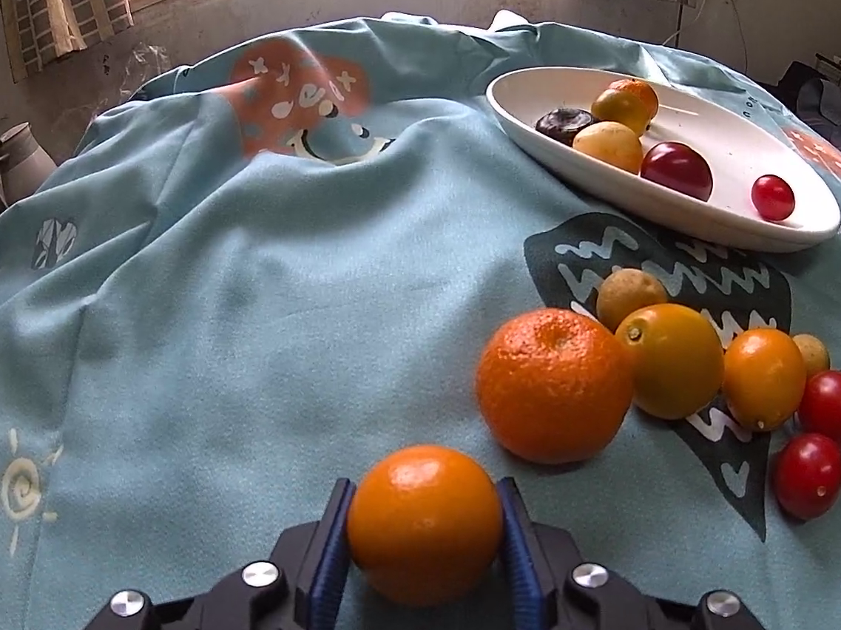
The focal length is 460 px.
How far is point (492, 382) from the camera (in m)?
0.121
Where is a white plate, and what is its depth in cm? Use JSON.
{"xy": [737, 149], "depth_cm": 27.9}
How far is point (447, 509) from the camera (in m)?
0.093
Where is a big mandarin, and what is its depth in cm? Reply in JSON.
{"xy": [424, 523], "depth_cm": 9.1}
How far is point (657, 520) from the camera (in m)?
0.120
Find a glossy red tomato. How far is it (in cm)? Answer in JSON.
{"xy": [799, 490], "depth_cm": 10.4}
